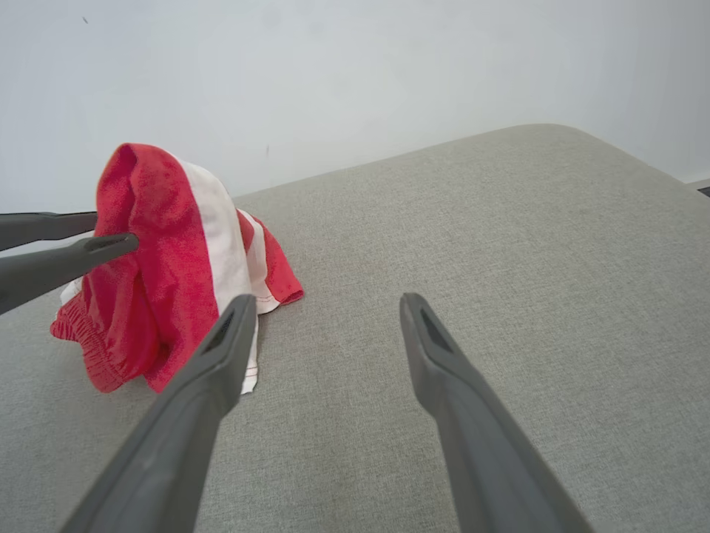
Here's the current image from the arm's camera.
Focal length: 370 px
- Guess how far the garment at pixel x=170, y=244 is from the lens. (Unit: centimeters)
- approximately 21.9 centimeters
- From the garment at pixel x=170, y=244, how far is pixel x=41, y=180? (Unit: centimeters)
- approximately 57.0 centimeters
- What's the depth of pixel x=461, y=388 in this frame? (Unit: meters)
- approximately 0.078 meters
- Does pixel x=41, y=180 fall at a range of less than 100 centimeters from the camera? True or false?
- true
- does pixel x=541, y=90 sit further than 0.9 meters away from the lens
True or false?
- false
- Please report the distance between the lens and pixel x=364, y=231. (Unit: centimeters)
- approximately 35.0 centimeters
